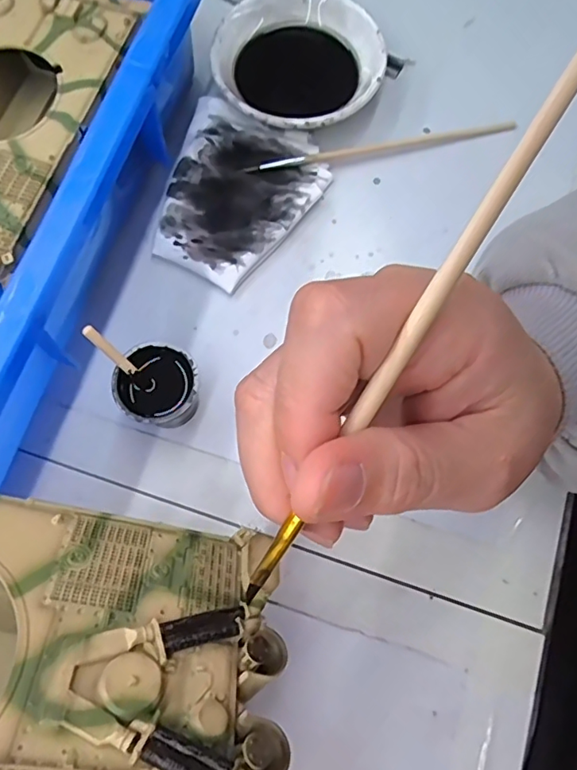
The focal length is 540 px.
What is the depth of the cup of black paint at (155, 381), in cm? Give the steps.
Opposite edges: (111, 386), (196, 386)
True span across the line of sight ≈ 4.0 cm
Span in pixels = 196 − 111 = 85 px
Distance = focal length × true span / span in pixels = 540 × 4.0 / 85 = 25.4 cm
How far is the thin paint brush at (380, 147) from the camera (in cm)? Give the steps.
Opposite edges: (245, 171), (516, 125)
True span across the line of sight ≈ 15.6 cm
Span in pixels = √((516 − 245)² + (171 − 125)²) = 275 px
Distance = focal length × true span / span in pixels = 540 × 15.6 / 275 = 30.6 cm
